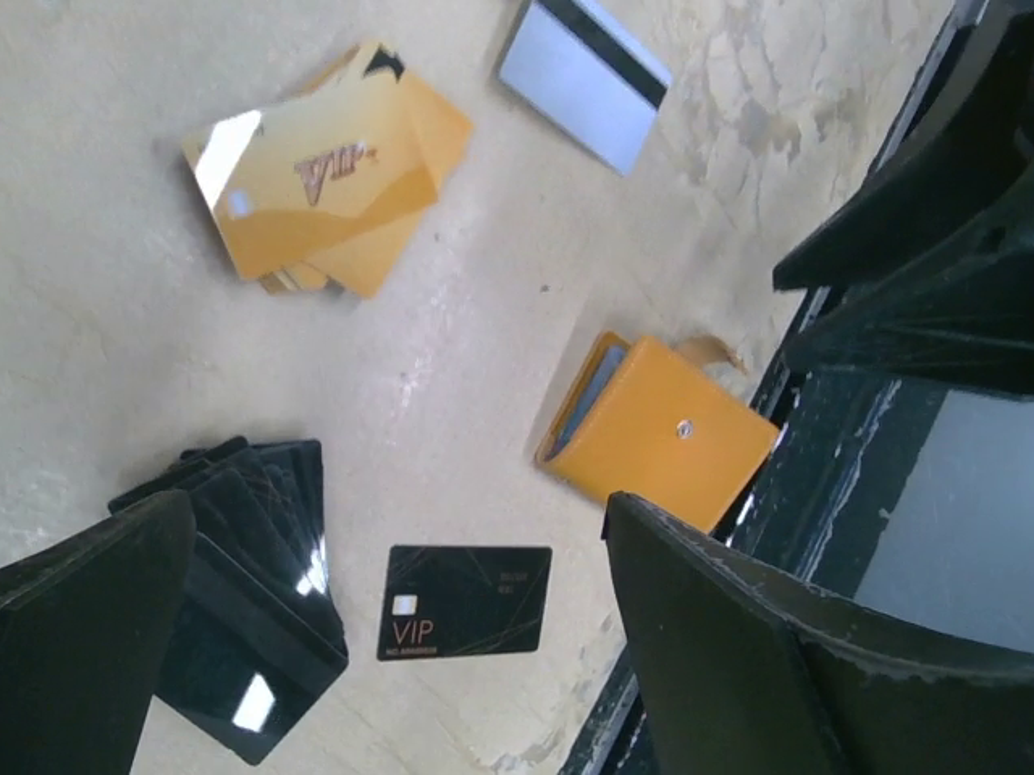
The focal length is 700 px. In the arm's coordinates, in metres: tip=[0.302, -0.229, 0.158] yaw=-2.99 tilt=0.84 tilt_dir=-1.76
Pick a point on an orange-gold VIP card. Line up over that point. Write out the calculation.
Orange-gold VIP card: at (323, 168)
Going straight down, the gripper lands at: (282, 431)
Offset right in the picture ≈ 0.011 m
Offset up in the picture ≈ 0.101 m
Picture right, in the arm's axes = (cos(yaw), sin(yaw)) = (cos(-2.99), sin(-2.99)) = (-0.989, -0.151)
Picture up, in the arm's axes = (-sin(yaw), cos(yaw)) = (0.151, -0.989)
Move = offset right * picture right + offset up * picture up = 0.011 * (-0.989, -0.151) + 0.101 * (0.151, -0.989) = (0.004, -0.102) m
Goal = tip + move = (0.302, -0.229) + (0.004, -0.102) = (0.306, -0.331) m
Length of the move = sqrt(0.004^2 + (-0.102)^2) = 0.102 m
Lined up before the move (within 0.02 m)? 0.102 >= 0.02, so no
